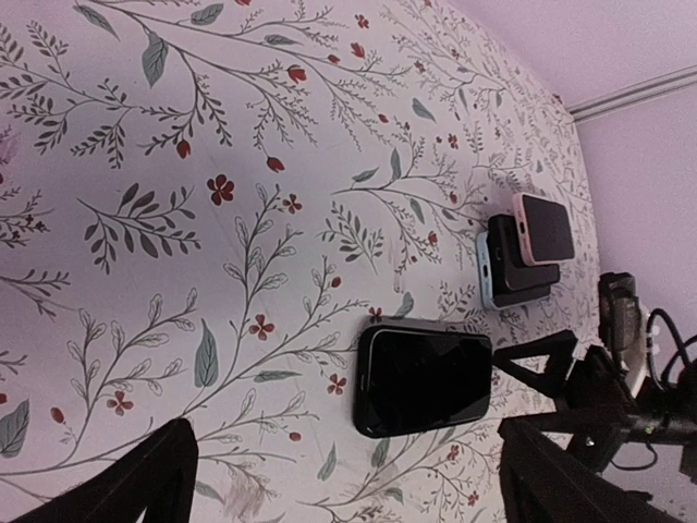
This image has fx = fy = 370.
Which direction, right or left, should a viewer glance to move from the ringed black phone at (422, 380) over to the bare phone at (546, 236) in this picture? right
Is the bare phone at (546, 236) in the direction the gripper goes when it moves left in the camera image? no
